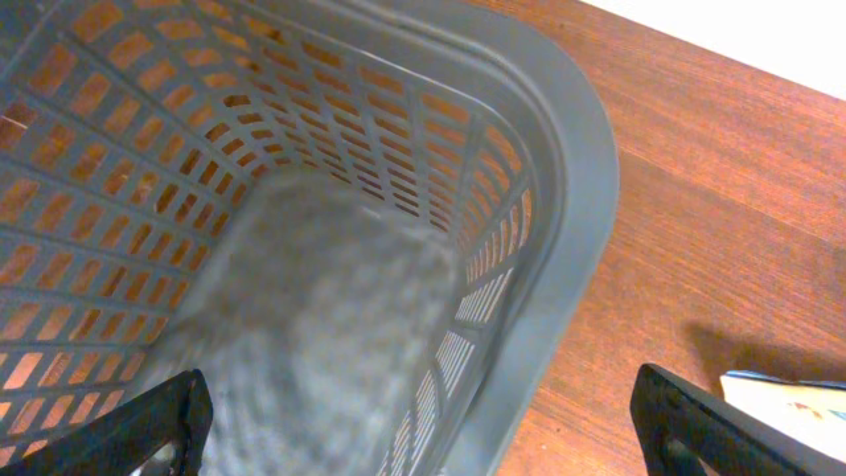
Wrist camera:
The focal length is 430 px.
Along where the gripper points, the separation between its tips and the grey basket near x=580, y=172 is 6.8 cm.
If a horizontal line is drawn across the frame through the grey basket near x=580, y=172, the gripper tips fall below it.
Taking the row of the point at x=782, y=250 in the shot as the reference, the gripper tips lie below it.
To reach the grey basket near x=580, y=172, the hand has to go right.
